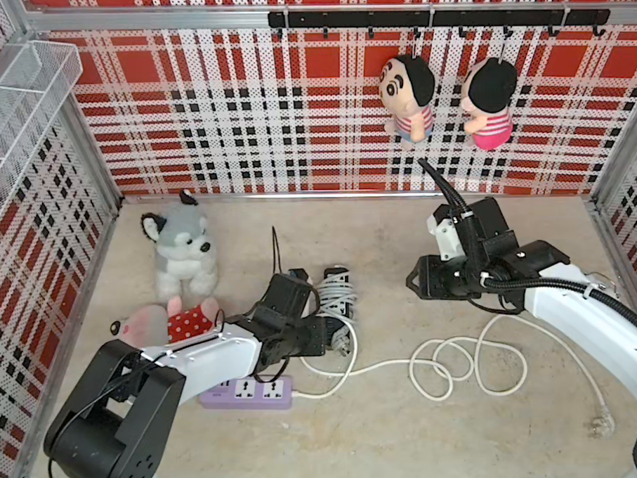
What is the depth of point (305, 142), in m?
1.18
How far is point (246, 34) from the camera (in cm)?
96.4
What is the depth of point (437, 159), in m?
1.24
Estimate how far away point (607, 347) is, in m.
0.52
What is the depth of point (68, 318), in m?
1.08
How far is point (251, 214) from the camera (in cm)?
121.2
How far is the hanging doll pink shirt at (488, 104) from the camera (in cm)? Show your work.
Edge pixels: (484, 151), (491, 57)
Physical size ≈ 17.6 cm
Size in the image = √((491 − 484)² + (151 − 57)²) = 94 px
Focal length ≈ 510 px
Distance = focal length × physical size ÷ size in the image = 510 × 17.6 ÷ 94 = 95.5 cm
